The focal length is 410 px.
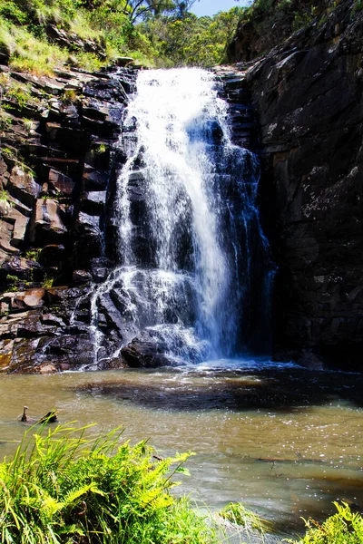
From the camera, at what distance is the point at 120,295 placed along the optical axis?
12.1m

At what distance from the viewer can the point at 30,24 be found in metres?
20.2

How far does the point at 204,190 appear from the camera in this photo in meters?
14.8

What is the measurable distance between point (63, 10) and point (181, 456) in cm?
2587

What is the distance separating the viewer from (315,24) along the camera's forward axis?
1438 cm

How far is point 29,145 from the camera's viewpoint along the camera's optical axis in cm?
1543

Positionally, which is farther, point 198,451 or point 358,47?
point 358,47

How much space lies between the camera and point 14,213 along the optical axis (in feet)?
46.5

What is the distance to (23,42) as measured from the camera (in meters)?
18.5

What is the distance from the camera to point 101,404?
623 cm

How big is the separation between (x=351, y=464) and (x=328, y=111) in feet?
36.2

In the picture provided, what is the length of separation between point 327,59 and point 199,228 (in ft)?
22.0

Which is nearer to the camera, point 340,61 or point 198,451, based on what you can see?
point 198,451

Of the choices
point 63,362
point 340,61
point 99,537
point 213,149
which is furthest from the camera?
point 213,149

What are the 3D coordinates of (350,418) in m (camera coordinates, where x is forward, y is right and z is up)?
(5.74, 2.38, -2.06)

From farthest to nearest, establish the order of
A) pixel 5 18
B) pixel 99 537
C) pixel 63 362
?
1. pixel 5 18
2. pixel 63 362
3. pixel 99 537

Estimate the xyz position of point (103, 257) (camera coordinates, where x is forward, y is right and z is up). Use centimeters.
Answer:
(1358, -261, 50)

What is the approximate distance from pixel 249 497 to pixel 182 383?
5.00 m

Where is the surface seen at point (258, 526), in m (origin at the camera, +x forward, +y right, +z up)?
(2.46, 0.46, -1.53)

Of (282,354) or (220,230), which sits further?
(220,230)

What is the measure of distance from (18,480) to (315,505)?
7.36 ft

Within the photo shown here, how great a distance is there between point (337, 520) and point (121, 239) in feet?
40.3

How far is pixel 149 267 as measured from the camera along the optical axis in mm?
13453
